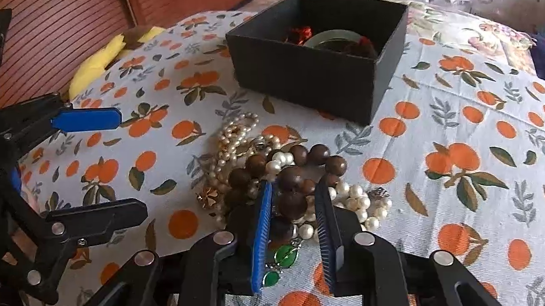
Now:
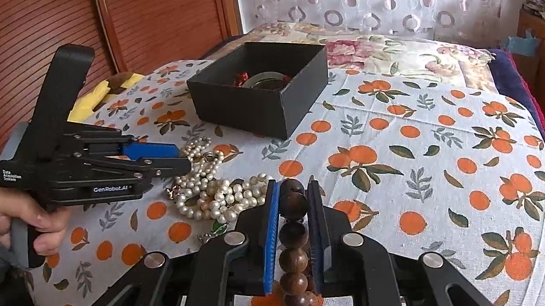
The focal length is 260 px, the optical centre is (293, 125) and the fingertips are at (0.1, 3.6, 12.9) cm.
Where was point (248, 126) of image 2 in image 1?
[312, 101]
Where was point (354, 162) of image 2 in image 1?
[456, 168]
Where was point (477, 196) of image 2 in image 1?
out of view
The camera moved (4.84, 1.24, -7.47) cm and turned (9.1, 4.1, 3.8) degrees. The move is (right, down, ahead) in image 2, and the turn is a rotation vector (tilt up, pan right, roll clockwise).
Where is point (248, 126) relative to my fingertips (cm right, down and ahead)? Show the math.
In image 1: (312, 101)
Lens distortion: small
Without the rotation = (312, 101) rotated by (-9.1, -4.1, -3.8) degrees = (293, 142)
Shift in x = 293 - 248 = 45 px
Pixels from centre = 293 - 293 = 0 px
Depth = (focal length * move right - pixels from centre * move ahead) / shift = (260 * 4.84 - 0 * (-7.47)) / 45 = (1258.4 - 0) / 45 = 1258.4 / 45 = 28.0 cm
Right of the camera = (x - centre x) * depth / focal length = (248 - 293) * 28.0 / 260 = -4.8 cm
Down from the camera = (y - centre y) * depth / focal length = (126 - 125) * 28.0 / 260 = 0.1 cm
From the fingertips = (right, down, depth) - fingertips = (-4.8, 0.1, 28.0) - (0.1, 3.6, 12.9) = (-4.9, -3.5, 15.1) cm
Between the fingers? no
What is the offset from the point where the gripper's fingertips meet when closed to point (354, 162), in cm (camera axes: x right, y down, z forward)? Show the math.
In image 1: (456, 168)
Lens distortion: too large to triangulate
Depth: about 22.8 cm
Right of the camera: about 5.6 cm
Down from the camera: about 3.4 cm
From the fingertips = (right, down, depth) - fingertips = (5.6, 3.4, 22.8) - (0.1, 3.6, 12.9) = (5.5, -0.2, 9.9) cm
Between the fingers? no
